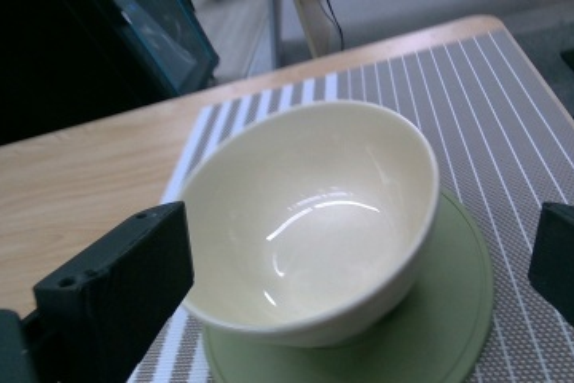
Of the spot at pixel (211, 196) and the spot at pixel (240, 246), the spot at pixel (240, 246) is lower.
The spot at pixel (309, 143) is fifty millimetres above the work surface.
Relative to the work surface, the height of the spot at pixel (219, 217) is forty-six millimetres.
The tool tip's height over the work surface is eighty-one millimetres.
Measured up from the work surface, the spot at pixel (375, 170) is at thirty-five millimetres.
